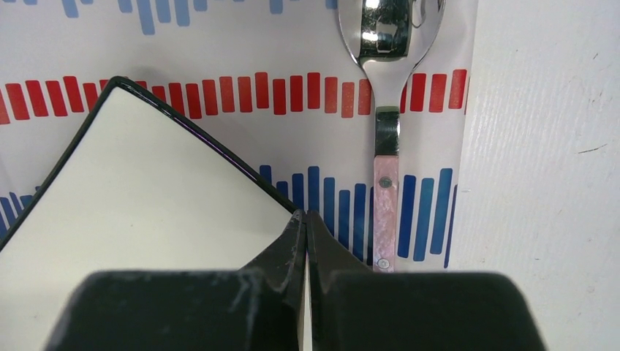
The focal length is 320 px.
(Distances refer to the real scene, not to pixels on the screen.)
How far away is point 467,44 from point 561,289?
161 mm

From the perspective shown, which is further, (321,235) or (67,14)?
(67,14)

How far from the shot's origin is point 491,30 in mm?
145

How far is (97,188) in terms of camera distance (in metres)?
0.16

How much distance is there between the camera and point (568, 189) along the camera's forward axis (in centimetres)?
17.1

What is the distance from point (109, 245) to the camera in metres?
0.17

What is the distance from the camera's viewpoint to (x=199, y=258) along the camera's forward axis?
0.580ft

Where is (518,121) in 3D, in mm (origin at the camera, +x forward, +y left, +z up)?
(158, -105, 29)

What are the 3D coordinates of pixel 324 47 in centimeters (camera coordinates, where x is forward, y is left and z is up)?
(15.4, -0.7, 6.4)

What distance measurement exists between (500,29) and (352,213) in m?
0.12

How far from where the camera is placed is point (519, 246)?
7.17 inches

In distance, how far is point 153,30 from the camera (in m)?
0.15

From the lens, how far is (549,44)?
14.6 centimetres

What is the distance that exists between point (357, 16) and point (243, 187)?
9.9 centimetres

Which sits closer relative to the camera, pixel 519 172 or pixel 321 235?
pixel 321 235

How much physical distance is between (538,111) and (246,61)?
148mm

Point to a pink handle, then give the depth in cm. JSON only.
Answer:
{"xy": [386, 208], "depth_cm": 17.2}

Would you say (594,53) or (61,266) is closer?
(594,53)
